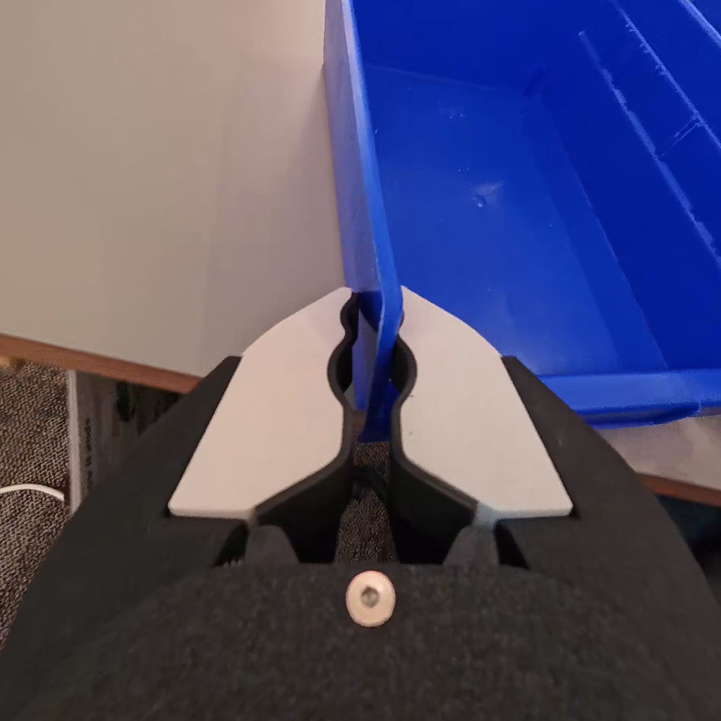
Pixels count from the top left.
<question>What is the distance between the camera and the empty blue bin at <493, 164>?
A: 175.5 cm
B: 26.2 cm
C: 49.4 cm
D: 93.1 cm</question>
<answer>B</answer>
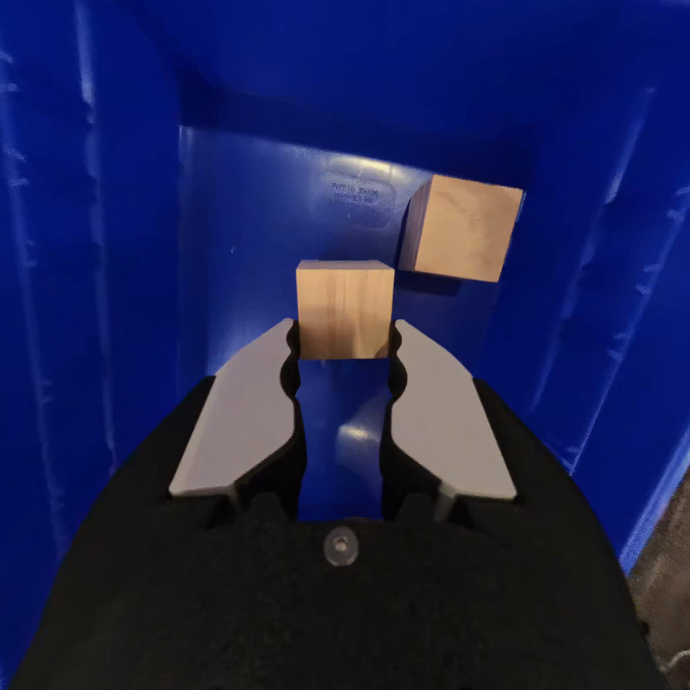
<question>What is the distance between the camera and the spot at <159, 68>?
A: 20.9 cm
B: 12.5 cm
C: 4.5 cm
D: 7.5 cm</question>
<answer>B</answer>
